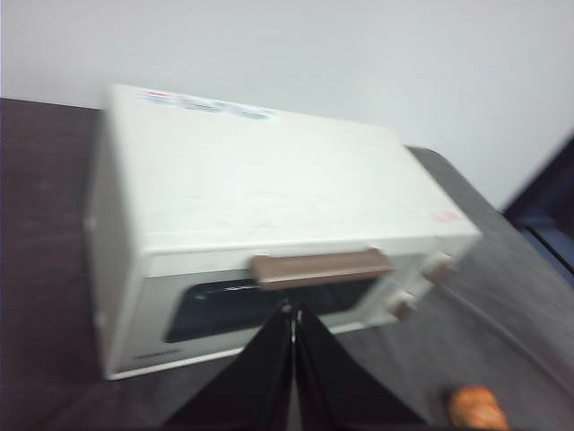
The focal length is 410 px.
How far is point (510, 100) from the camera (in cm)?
114.8
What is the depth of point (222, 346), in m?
0.413
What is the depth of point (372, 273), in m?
0.354
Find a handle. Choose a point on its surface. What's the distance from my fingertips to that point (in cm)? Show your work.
Where the fingertips would meet: at (297, 313), depth ~ 12.3 cm
Handle: at (322, 268), depth ~ 32.7 cm
Forward = object depth - fingertip depth = 32.7 - 12.3 = 20.4 cm
Right of the fingertips ~ 2.2 cm
Down from the fingertips ~ 1.2 cm
Straight-line distance = sqrt(forward**2 + right**2 + down**2) = sqrt(20.4**2 + 2.2**2 + 1.2**2) = 20.6 cm
